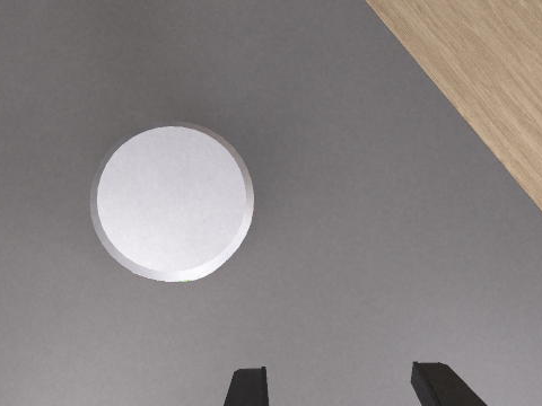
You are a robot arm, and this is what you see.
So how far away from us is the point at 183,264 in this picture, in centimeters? ~20.2 centimetres.
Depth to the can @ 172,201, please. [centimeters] ~20.6 centimetres.
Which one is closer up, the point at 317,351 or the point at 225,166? The point at 225,166.
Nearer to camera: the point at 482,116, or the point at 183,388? The point at 183,388.
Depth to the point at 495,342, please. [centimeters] ~33.2 centimetres.
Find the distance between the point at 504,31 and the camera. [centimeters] ~132.9 centimetres.
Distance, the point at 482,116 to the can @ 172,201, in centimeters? ~124.7 centimetres.
